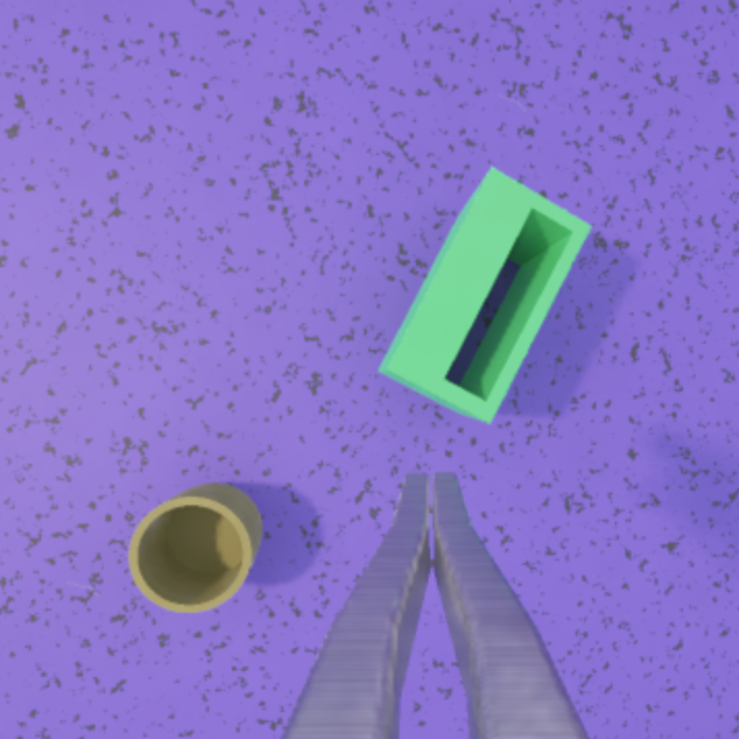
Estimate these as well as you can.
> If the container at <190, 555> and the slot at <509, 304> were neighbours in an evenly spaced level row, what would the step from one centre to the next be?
approximately 19 cm
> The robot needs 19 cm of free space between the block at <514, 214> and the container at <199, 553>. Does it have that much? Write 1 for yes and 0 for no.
0
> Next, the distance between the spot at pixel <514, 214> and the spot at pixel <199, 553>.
approximately 24 cm
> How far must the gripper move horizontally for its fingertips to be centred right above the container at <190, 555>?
approximately 11 cm
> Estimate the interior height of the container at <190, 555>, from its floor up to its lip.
approximately 4 cm
